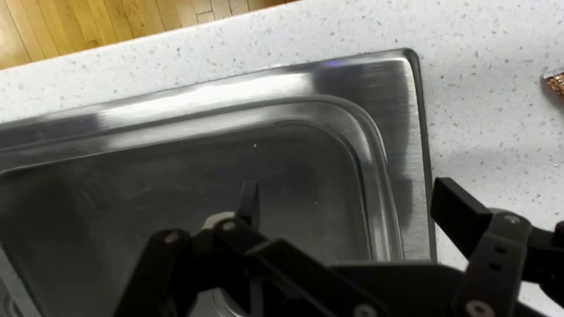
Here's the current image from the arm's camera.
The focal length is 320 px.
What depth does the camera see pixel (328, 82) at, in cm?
22.6 cm

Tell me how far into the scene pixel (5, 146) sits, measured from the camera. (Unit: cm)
26.9 cm

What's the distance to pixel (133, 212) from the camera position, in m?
0.440 m

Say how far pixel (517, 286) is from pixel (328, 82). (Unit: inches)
6.7 in

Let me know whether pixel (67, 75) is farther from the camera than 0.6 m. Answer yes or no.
no

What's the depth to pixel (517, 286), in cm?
8.1 cm

